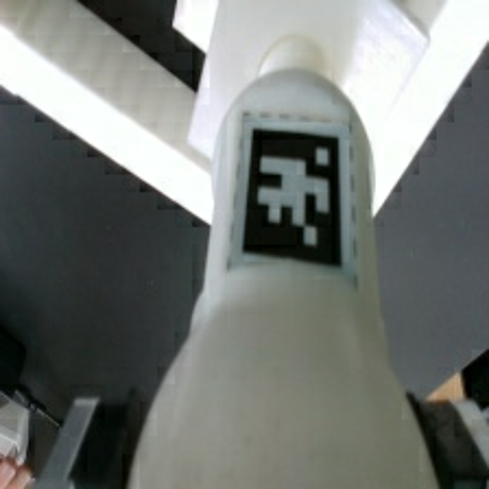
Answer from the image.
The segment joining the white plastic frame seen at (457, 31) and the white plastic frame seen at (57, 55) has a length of 167 mm.
